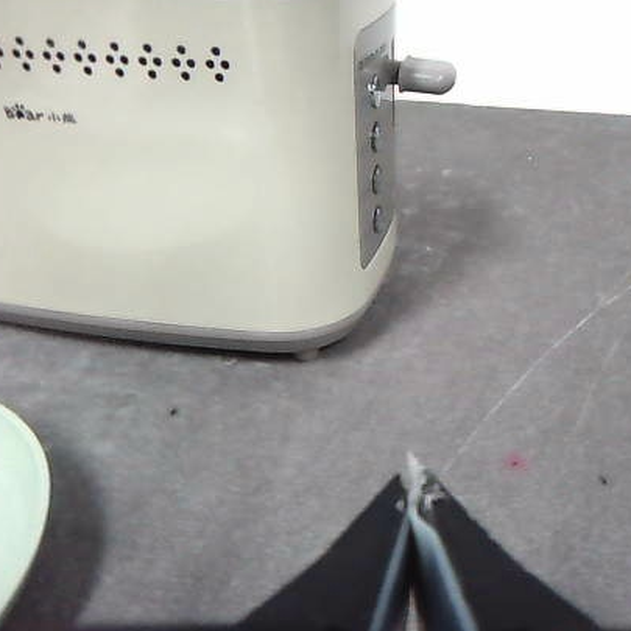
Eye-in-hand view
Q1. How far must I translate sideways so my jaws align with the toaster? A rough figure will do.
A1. Left by 11 cm.

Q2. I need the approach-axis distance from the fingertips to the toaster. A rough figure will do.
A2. 19 cm.

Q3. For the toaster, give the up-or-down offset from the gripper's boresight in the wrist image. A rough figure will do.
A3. Up by 4 cm.

